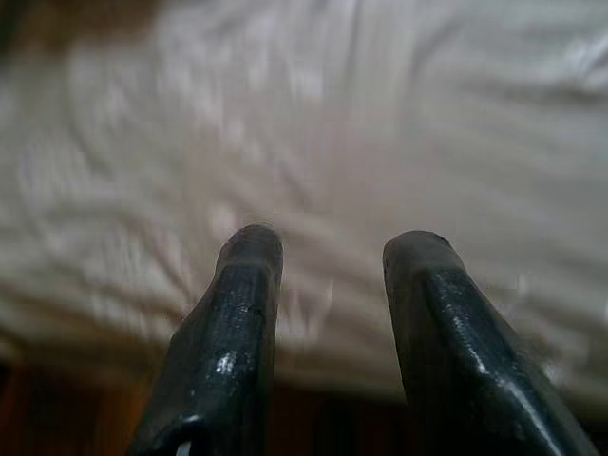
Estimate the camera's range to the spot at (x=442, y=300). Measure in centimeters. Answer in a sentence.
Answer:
That's 6.5 centimetres.
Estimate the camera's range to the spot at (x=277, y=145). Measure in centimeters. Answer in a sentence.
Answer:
That's 31.7 centimetres.
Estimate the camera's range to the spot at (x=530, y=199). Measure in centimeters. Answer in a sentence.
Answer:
That's 30.2 centimetres.
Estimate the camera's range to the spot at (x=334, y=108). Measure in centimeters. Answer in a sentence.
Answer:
That's 32.9 centimetres.
